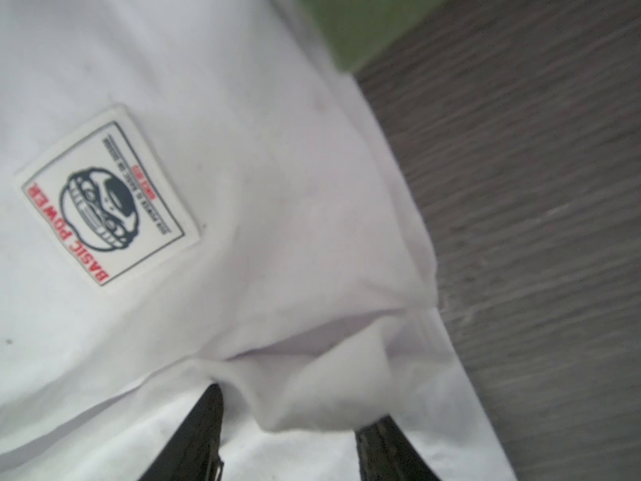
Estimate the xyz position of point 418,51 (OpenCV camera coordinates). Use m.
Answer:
(0.024, -0.043, 0.069)

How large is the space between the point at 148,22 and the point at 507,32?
87mm

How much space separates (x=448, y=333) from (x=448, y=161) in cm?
5.0

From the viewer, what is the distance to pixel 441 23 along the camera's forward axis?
67mm

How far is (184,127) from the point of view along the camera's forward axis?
70 millimetres

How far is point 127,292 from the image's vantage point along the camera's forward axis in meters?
0.08

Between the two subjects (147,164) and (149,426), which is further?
(149,426)

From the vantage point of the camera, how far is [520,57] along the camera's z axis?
6.8 cm

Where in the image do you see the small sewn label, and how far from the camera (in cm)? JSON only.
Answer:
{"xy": [109, 196], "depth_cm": 7.3}

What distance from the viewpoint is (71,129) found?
68 millimetres

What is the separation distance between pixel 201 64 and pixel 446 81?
2.43 inches

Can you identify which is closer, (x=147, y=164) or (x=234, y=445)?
(x=147, y=164)

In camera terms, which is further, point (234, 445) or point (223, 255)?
point (234, 445)

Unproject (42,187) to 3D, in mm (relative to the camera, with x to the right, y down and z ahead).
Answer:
(-81, -14, 71)

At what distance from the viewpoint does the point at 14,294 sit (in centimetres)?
8.0

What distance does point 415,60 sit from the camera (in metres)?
0.07

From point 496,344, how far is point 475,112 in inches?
2.58

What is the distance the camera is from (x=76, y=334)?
0.08 metres
